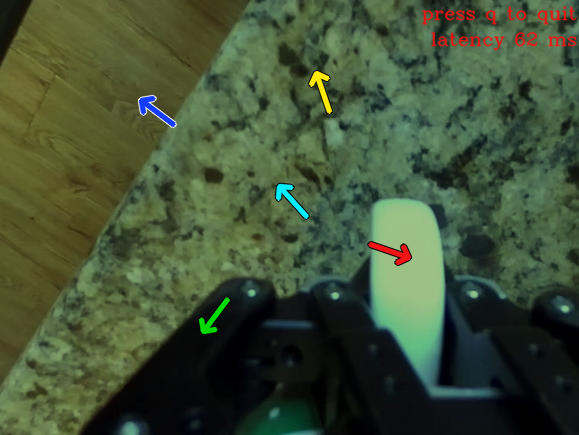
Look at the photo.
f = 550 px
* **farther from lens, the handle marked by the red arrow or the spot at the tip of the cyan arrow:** the spot at the tip of the cyan arrow
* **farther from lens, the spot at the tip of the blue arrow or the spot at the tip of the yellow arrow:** the spot at the tip of the blue arrow
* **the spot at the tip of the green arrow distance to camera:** 111 mm
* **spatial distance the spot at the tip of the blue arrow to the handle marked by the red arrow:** 1068 mm
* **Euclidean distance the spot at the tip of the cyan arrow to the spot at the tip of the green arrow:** 104 mm
